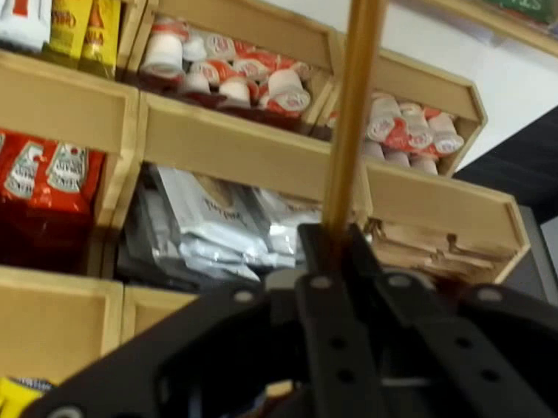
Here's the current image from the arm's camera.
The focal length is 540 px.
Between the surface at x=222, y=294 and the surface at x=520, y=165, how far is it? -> about 246.5 centimetres
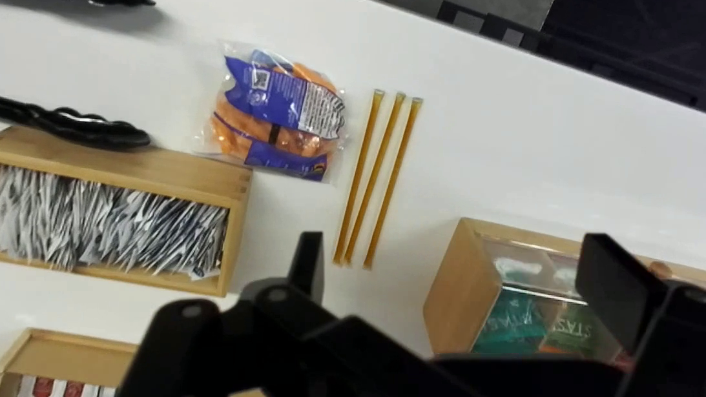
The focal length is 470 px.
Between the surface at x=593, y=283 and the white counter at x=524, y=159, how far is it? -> about 26.9 centimetres
